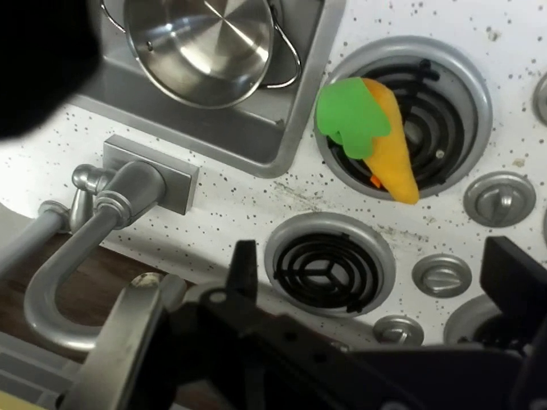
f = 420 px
Question: So how far away from us is the stove at pixel 510,45 in this picture?
Answer: 27 cm

Question: Depth-wise, which is further back, the point at 338,262 or the toy at pixel 382,139?
Answer: The point at 338,262

Question: Would you say the point at 369,143 sits under 15 cm away from the camera? Answer yes or no.
Answer: No

Question: Estimate depth: the point at 160,207.
Answer: 46 cm

